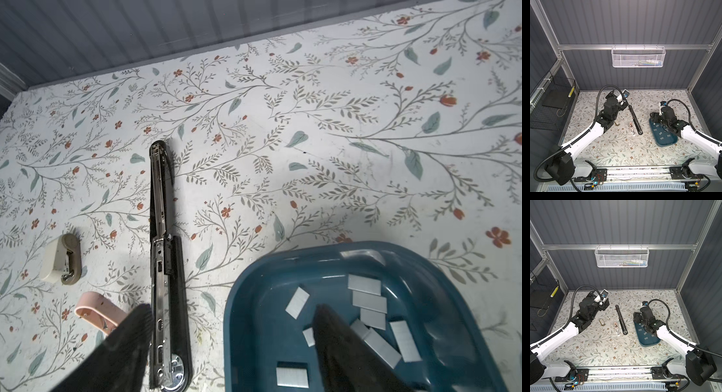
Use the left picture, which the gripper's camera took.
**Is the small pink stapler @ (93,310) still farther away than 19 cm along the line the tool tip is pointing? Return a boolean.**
False

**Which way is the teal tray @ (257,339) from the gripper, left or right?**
right

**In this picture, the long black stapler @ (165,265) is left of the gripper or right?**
left

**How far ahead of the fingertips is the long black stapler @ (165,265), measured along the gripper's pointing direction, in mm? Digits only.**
130

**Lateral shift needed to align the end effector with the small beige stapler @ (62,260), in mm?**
228 to the left

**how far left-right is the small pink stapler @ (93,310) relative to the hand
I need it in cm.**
14.0 to the left

